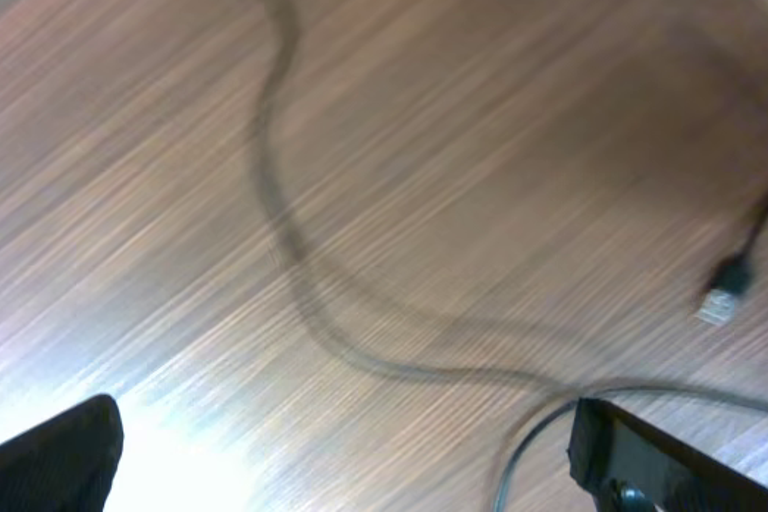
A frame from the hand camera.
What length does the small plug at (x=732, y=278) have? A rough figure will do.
4 cm
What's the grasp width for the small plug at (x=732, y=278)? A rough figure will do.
2 cm
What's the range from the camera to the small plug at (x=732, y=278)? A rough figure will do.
24 cm
